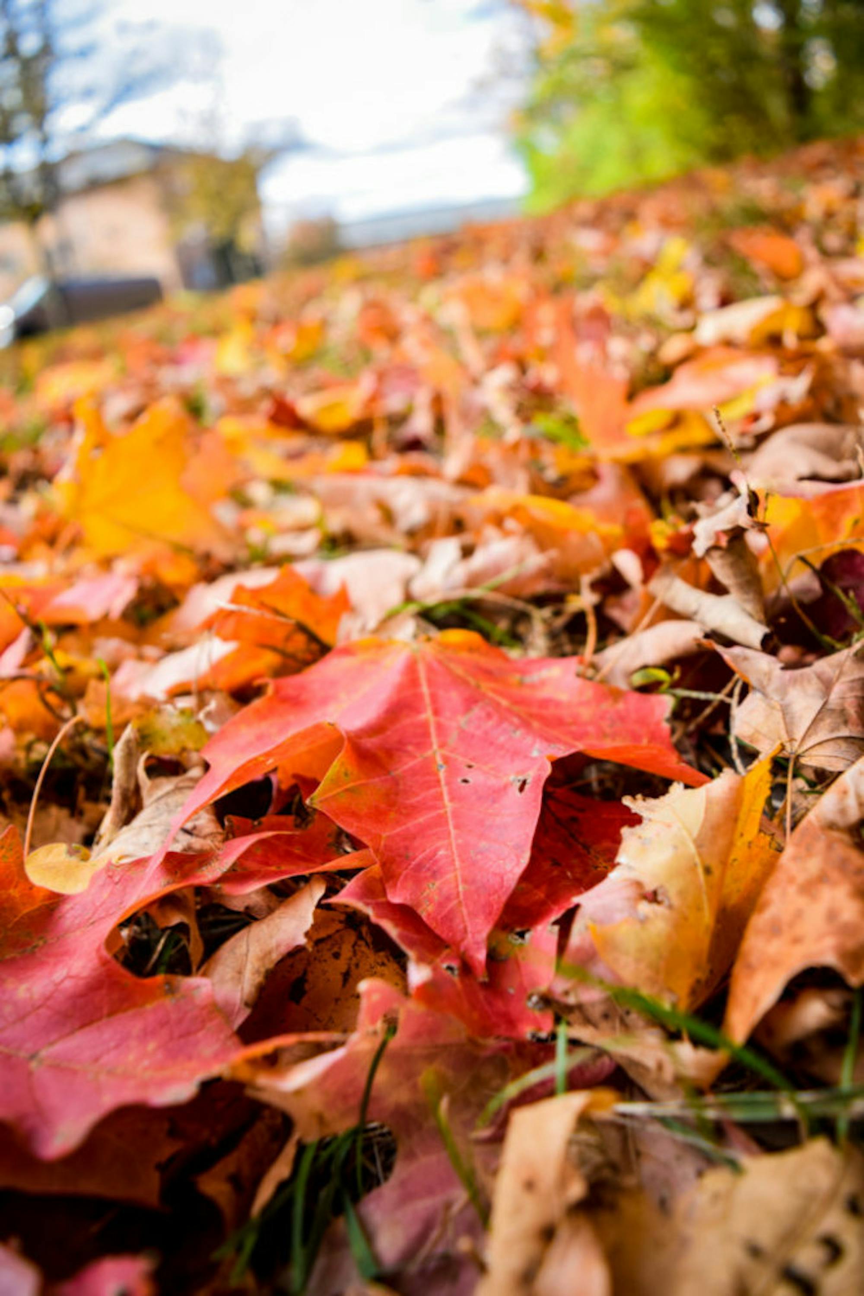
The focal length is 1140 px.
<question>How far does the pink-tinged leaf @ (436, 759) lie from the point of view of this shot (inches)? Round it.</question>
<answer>Close to 10 in.</answer>
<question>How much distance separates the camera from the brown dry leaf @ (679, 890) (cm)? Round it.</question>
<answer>22 cm or so.</answer>
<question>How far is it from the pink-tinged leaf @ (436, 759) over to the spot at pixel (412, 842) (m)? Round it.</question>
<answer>Looks like 0.03 m.</answer>
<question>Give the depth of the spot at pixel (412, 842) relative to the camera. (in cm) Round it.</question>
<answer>Roughly 24 cm from the viewpoint.</answer>
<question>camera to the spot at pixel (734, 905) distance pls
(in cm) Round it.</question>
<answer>About 22 cm.</answer>
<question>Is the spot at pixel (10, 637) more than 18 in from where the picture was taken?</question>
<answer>Nope</answer>
